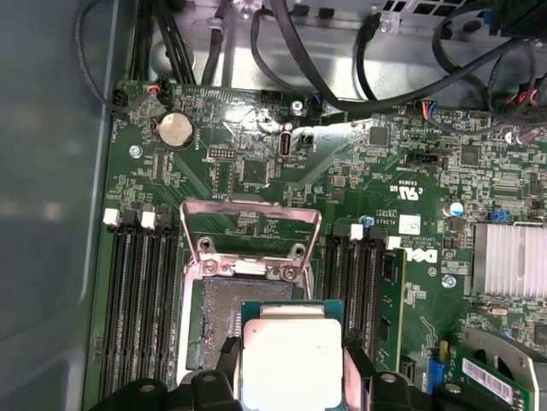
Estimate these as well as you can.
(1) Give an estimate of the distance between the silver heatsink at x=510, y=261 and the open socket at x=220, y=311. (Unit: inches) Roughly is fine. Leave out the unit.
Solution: 7
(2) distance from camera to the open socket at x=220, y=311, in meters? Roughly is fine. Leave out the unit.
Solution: 0.20
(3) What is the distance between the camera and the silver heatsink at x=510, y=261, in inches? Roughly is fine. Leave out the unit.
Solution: 8
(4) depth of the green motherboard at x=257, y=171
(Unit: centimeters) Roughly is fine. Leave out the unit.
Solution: 21
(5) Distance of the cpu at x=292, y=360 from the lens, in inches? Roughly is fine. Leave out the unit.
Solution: 6
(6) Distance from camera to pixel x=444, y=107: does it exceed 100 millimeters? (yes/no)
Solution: Yes
